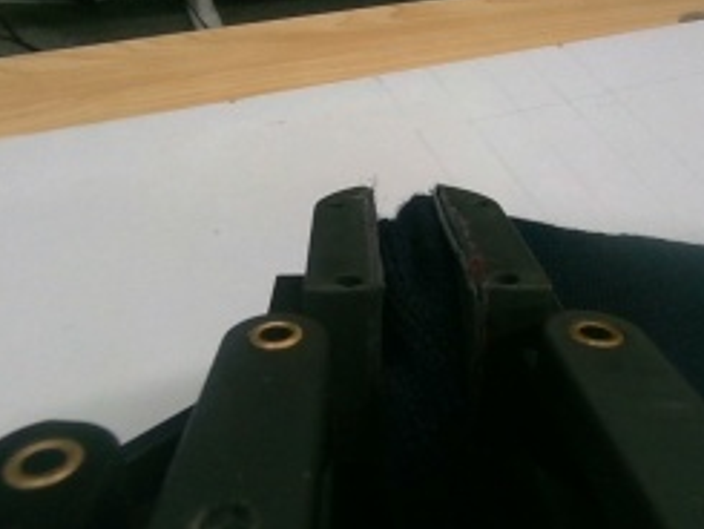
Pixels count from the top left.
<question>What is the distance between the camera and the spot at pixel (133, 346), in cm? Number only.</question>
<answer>21.9</answer>
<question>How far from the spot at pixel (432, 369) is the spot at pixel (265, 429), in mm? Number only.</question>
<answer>38</answer>
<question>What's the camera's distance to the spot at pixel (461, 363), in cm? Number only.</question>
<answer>9.3</answer>
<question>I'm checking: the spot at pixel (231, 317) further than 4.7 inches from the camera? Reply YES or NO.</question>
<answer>YES.</answer>
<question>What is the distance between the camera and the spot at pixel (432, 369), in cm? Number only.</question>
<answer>9.3</answer>
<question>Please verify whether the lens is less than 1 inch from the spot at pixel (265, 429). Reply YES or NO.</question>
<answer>NO.</answer>
